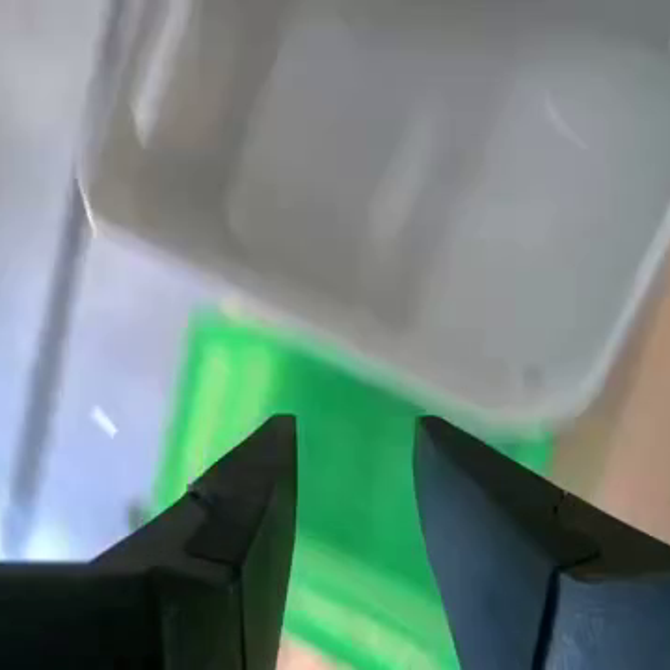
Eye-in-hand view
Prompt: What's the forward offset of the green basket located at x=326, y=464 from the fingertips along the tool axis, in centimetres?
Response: 15.5

